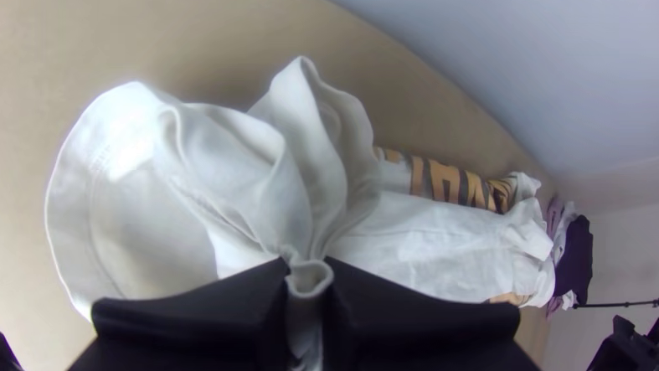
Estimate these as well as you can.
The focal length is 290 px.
Taking depth into account, the surface at x=506, y=285 and the surface at x=378, y=24 are 16.5 inches apart.
The estimated depth of the surface at x=450, y=74 from the camera is 19.6 inches.
The estimated depth of the surface at x=307, y=56 from the camera is 9.1 inches.
The depth of the surface at x=73, y=168 is 5.1 inches.
